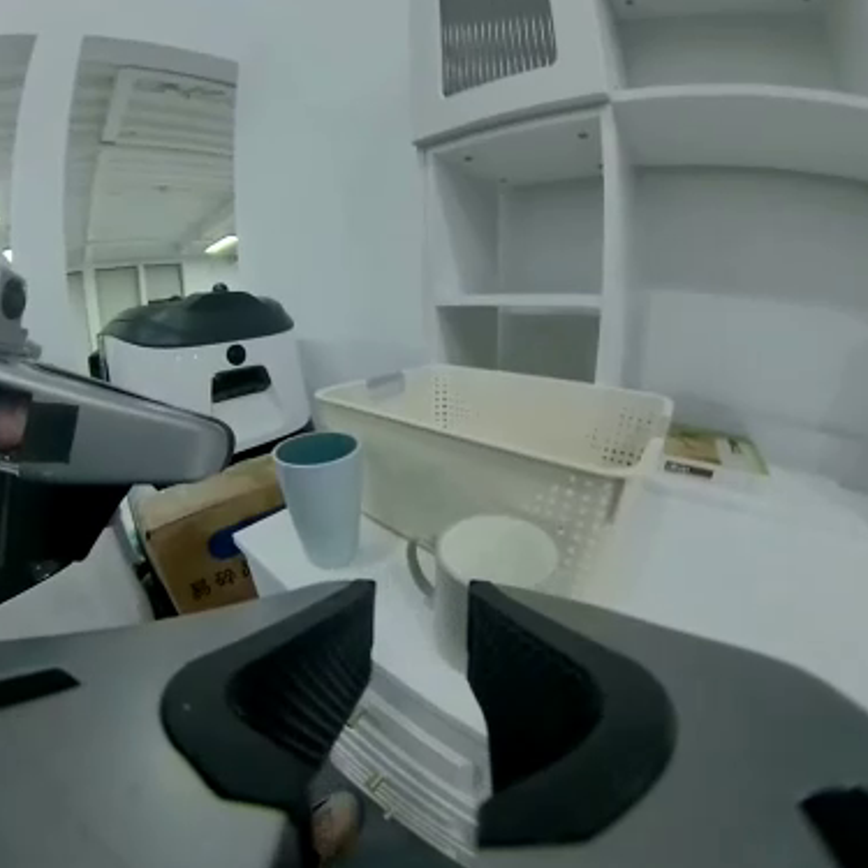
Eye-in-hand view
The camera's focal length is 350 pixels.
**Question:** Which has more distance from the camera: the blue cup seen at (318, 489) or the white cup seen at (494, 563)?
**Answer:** blue cup

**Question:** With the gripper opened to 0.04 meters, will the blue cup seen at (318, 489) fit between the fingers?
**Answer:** no

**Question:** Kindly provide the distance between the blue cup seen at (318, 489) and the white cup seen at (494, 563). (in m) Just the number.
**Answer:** 0.156

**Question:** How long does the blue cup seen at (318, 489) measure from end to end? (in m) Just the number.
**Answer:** 0.132

